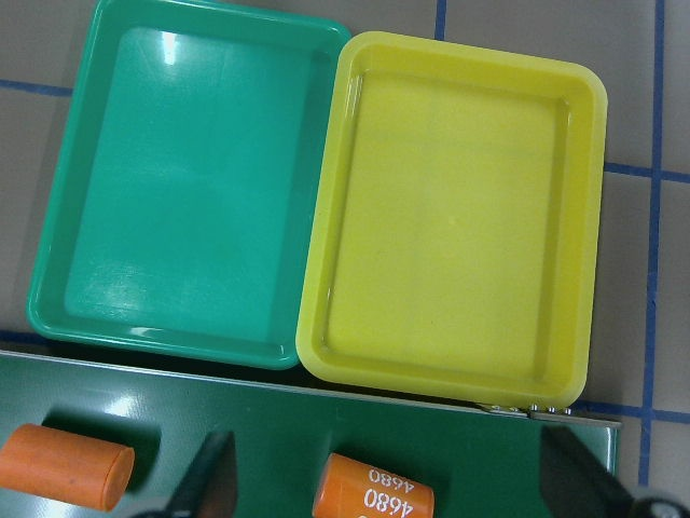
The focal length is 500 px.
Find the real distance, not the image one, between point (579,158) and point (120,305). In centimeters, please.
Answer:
Looks like 45.6 cm.
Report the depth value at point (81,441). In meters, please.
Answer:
Maybe 0.371 m.
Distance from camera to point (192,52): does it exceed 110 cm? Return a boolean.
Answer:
false
